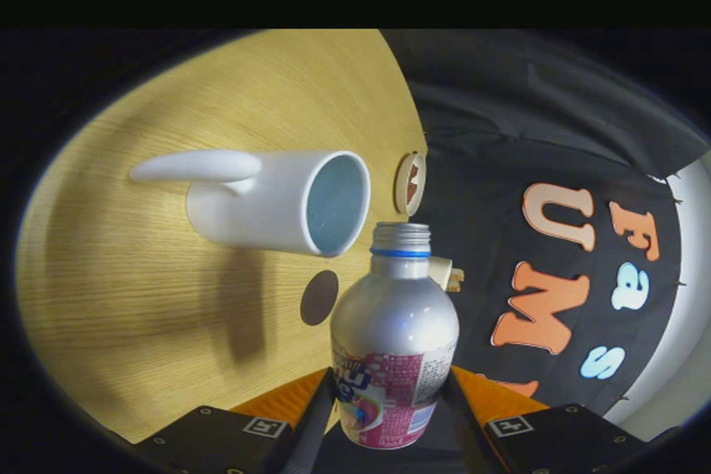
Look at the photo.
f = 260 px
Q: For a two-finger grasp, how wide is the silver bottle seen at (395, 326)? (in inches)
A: Approx. 2.4 inches.
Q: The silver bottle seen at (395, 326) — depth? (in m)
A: Approx. 0.105 metres.
